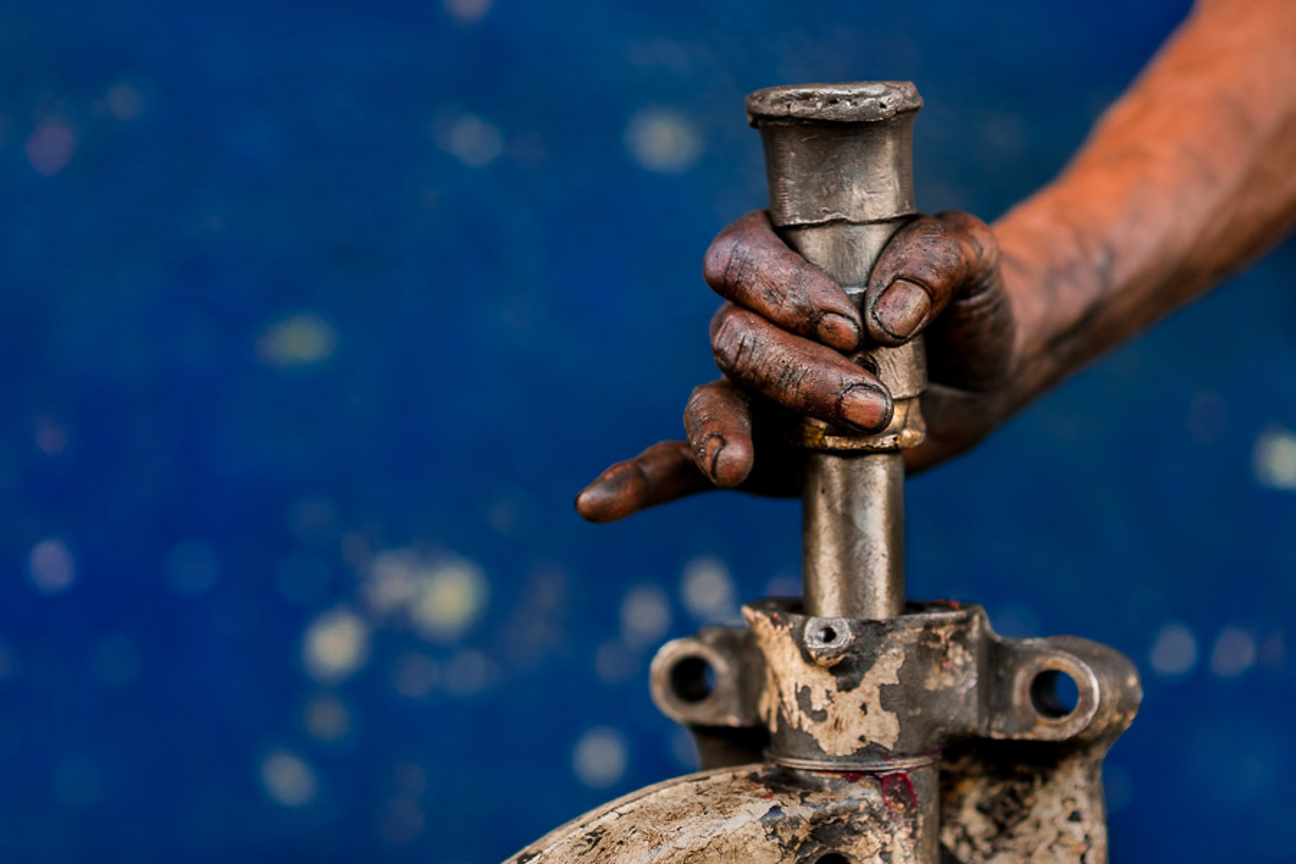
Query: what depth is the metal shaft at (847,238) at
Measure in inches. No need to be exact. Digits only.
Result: 32
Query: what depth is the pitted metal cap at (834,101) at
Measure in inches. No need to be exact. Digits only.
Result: 31
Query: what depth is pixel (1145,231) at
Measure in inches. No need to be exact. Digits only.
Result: 48
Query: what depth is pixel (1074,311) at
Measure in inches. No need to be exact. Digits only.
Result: 45
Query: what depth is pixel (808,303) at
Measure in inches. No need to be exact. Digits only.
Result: 32
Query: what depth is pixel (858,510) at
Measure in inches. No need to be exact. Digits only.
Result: 32
